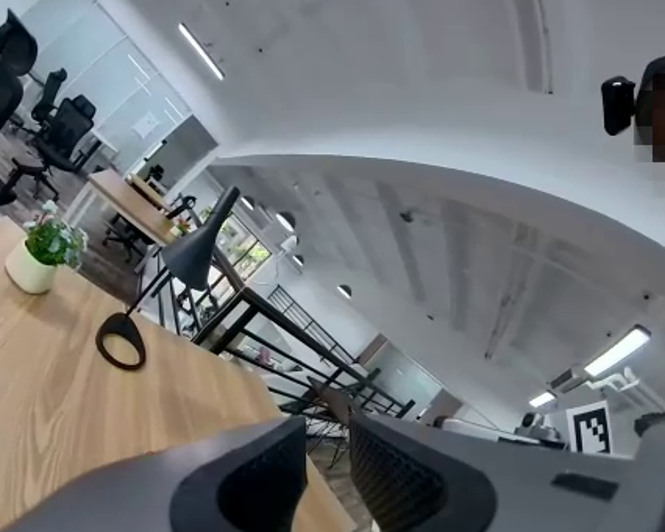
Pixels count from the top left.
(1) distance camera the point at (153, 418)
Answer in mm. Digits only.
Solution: 370
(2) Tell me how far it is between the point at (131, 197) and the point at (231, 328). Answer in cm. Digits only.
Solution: 165.1
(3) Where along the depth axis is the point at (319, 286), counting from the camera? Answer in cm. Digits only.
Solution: 656.6
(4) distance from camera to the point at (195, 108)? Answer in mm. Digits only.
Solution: 4005
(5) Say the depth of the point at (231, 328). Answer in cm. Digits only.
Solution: 139.1
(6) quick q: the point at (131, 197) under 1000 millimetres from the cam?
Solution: no
